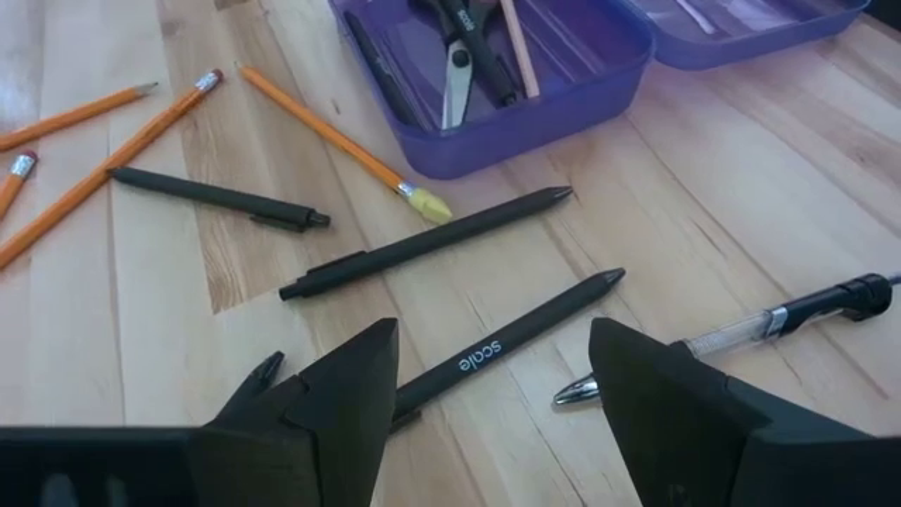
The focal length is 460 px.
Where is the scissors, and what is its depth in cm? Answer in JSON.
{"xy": [468, 54], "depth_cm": 27.6}
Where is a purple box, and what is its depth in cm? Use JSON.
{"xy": [596, 40], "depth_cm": 26.7}
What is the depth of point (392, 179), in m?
0.235
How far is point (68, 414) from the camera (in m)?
0.193
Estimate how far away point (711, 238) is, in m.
0.206
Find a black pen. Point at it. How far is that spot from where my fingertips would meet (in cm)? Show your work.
Where the fingertips would meet: pixel (498, 335), depth ≈ 10.9 cm
Black pen: pixel (361, 265), depth ≈ 20.9 cm
Forward = object depth − fingertip depth = 20.9 − 10.9 = 10.0 cm
Right of the fingertips ≈ -5.3 cm
Down from the fingertips ≈ -1.5 cm
Distance = √(forward² + right² + down²) = √(10.0² + (-5.3)² + (-1.5)²) = 11.4 cm
